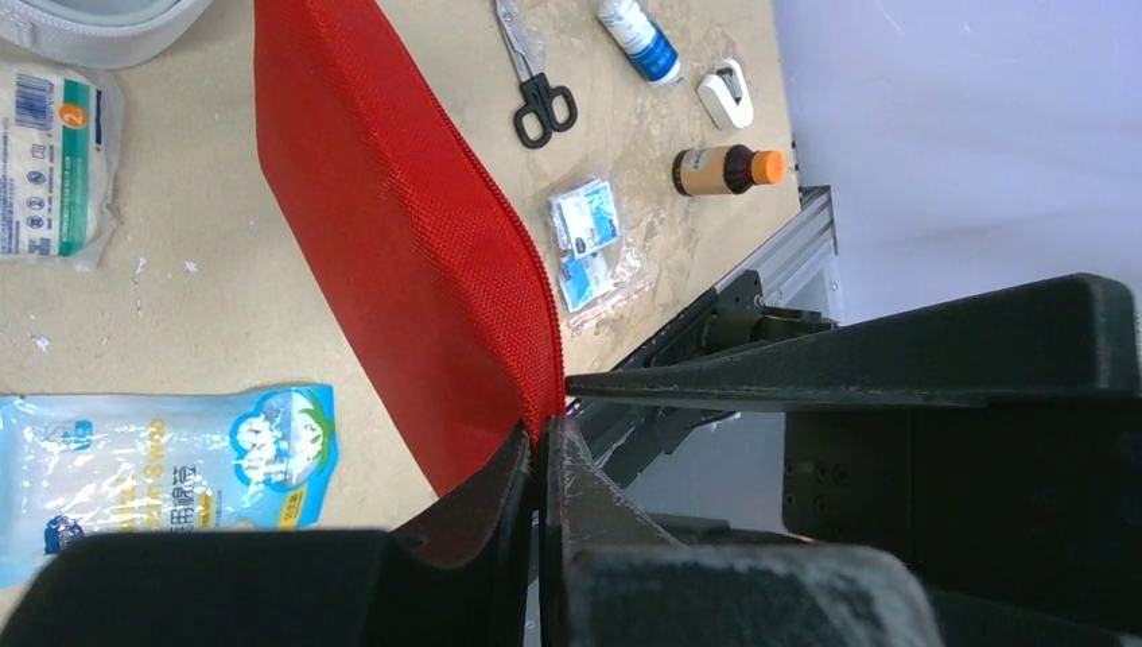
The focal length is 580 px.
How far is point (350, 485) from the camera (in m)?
0.386
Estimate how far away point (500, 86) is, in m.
0.420
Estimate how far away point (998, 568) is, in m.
0.120
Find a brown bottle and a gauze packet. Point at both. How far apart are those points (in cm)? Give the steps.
Brown bottle: at (727, 171), depth ≈ 51.6 cm
Gauze packet: at (47, 162), depth ≈ 25.5 cm
Gap in the image plane ≈ 37.5 cm
Depth gap = 51.6 − 25.5 = 26.1 cm
Total distance = √(gap in the image plane² + depth gap²) = √(37.5² + 26.1²) = 45.7 cm
